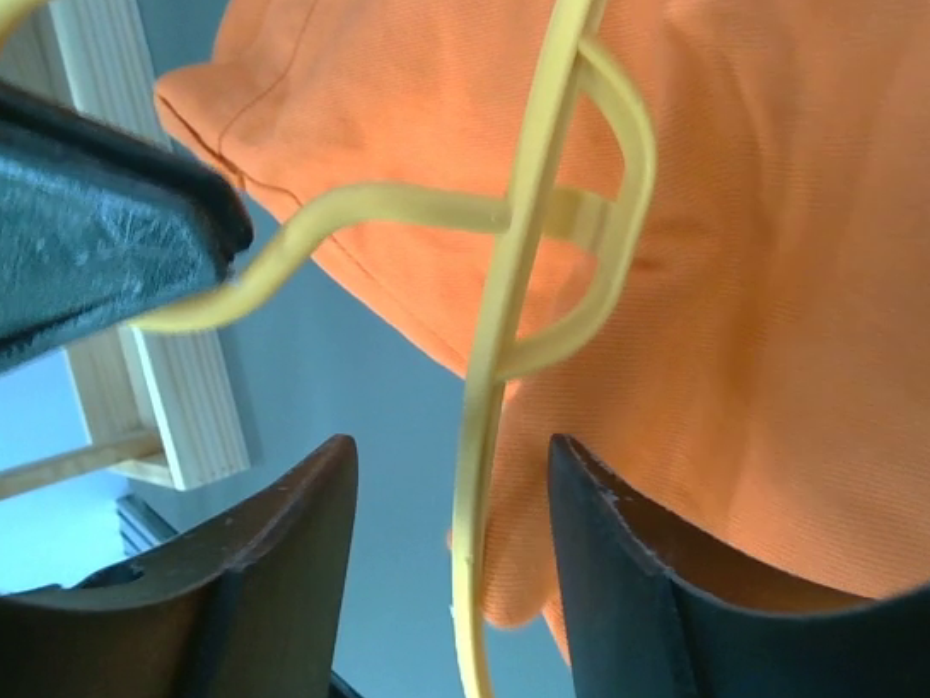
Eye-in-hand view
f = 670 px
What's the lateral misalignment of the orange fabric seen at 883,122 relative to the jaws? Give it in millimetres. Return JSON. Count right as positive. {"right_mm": 87}
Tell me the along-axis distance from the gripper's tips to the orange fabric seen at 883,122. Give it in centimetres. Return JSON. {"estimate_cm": 4.0}
